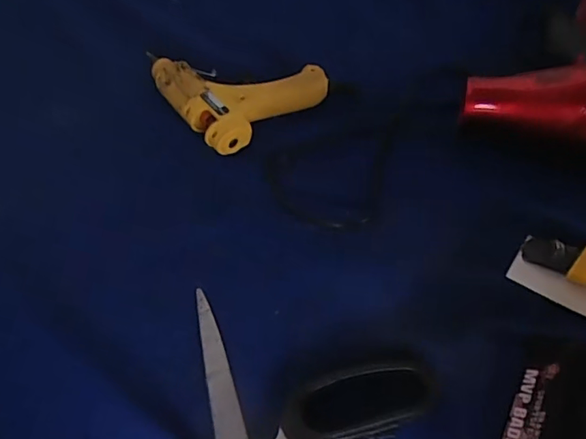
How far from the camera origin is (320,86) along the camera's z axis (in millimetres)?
394

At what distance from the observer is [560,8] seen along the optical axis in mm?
461

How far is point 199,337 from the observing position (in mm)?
303

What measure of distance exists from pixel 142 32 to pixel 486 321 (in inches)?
14.94

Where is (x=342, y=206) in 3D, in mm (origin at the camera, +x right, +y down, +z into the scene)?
(35, -9, 361)

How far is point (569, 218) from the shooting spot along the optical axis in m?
0.35

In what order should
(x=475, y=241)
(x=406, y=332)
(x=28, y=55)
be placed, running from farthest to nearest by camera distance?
(x=28, y=55) > (x=475, y=241) > (x=406, y=332)

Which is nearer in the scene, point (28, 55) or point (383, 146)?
point (383, 146)

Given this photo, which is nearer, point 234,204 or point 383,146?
point 234,204

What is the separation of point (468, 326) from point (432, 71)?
0.23 m

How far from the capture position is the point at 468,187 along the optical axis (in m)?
0.37

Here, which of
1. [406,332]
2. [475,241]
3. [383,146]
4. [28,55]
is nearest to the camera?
[406,332]

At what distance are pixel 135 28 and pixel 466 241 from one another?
346 mm

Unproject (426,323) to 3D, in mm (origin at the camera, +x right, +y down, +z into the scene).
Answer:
(81, 63, 312)

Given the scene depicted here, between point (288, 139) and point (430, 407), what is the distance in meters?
0.21

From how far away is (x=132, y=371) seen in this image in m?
0.29

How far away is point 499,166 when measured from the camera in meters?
0.37

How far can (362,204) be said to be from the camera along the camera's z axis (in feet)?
1.20

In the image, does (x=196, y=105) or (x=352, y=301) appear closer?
(x=352, y=301)

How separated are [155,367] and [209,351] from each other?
0.103 ft

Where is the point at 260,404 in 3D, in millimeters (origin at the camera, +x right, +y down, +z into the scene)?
(-17, 100, 276)

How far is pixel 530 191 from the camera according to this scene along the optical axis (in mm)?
362

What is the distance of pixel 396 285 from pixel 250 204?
112 mm
